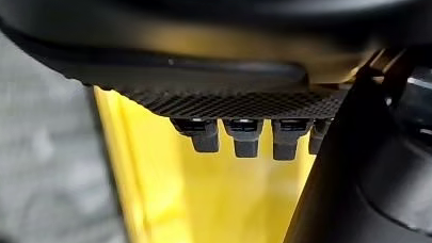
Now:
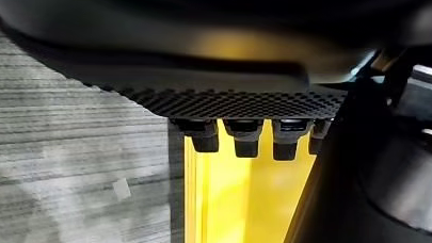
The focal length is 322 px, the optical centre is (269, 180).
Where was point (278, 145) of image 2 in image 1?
on the gripper
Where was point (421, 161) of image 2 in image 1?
on the gripper
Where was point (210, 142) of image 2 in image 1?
on the gripper
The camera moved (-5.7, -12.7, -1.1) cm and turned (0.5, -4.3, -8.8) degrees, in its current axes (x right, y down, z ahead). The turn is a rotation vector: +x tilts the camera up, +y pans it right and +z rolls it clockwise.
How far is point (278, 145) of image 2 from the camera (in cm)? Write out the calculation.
Same point in image 1: it moves with the camera, so can't triangulate
Depth ~ 17.6 cm
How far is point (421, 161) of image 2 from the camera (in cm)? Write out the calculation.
Same point in image 1: it moves with the camera, so can't triangulate
Depth ~ 4.7 cm
